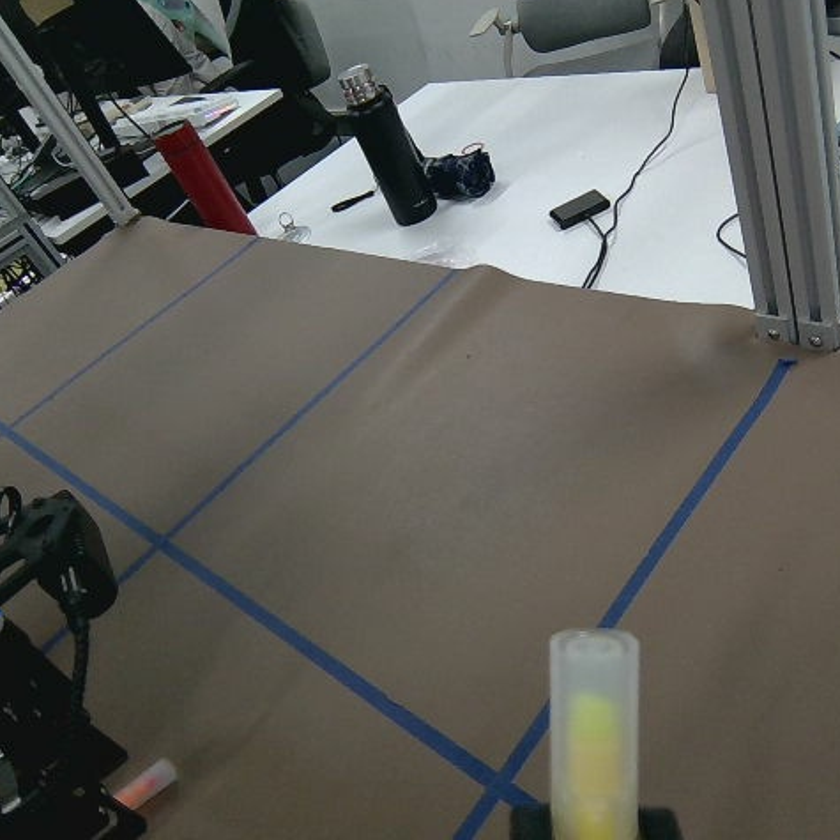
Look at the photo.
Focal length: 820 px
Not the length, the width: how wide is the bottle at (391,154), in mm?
I'd put it at 67 mm.
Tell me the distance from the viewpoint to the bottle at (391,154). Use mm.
It's 1181 mm away.
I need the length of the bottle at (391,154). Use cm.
Best guess, 23 cm.
